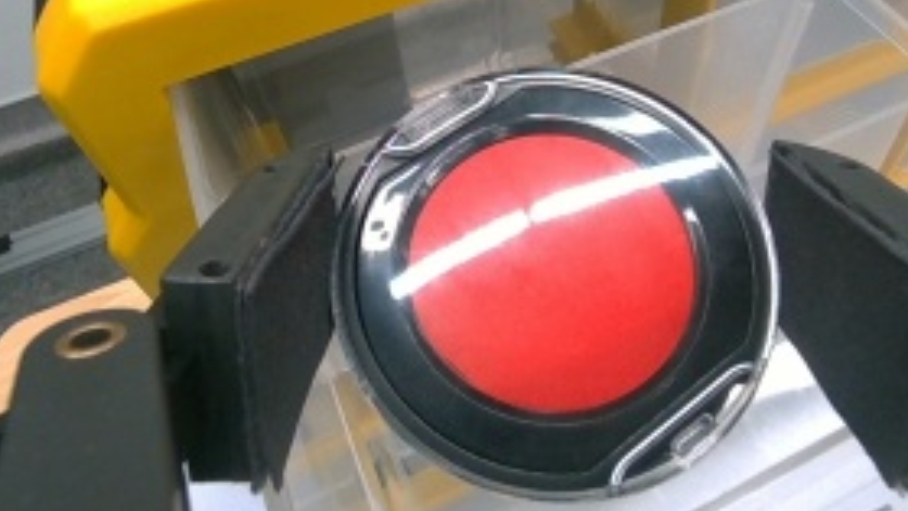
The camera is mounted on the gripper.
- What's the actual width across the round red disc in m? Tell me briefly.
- Looks like 0.032 meters.
